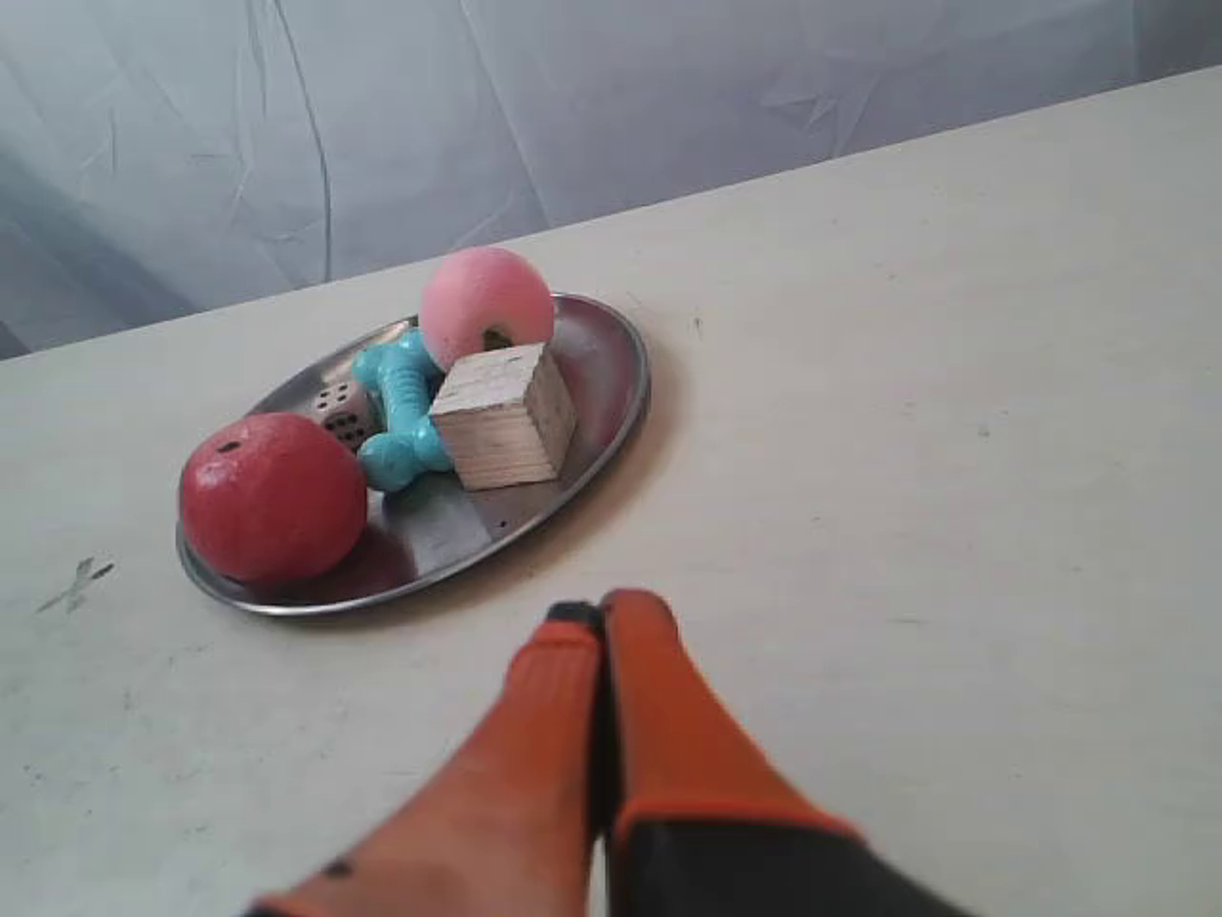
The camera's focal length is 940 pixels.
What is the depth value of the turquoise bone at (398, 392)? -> 52.1 cm
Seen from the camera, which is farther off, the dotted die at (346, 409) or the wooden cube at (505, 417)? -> the dotted die
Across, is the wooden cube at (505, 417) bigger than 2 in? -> yep
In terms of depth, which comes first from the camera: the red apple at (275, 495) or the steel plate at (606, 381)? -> the red apple
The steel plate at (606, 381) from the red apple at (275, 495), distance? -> 18.0 cm
